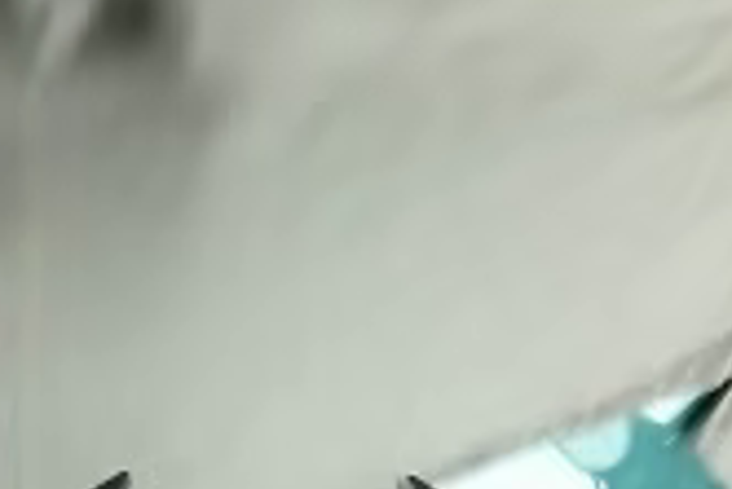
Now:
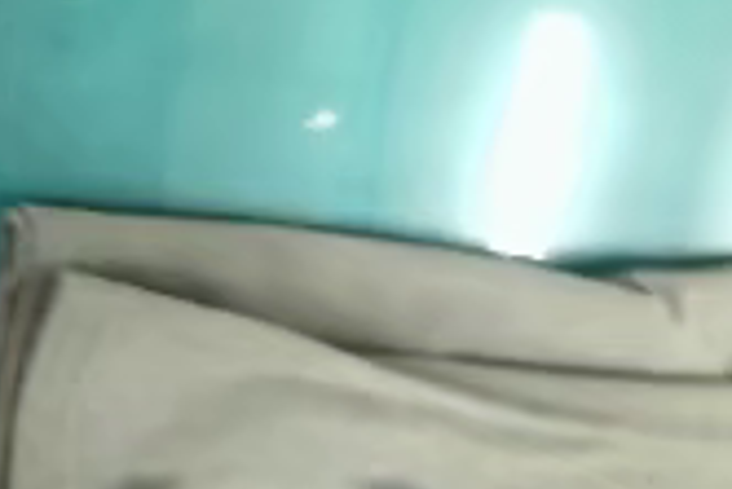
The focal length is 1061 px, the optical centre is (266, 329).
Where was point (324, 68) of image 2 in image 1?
out of view
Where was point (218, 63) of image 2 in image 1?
out of view
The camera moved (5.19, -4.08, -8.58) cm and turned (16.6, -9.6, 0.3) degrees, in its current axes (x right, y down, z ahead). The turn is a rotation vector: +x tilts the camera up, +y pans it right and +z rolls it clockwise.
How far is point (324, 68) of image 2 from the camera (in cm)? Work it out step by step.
Match in image 1: out of view, so can't triangulate
Estimated depth ≈ 29.5 cm
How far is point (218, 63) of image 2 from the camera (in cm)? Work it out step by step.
Match in image 1: out of view, so can't triangulate
Estimated depth ≈ 28.1 cm
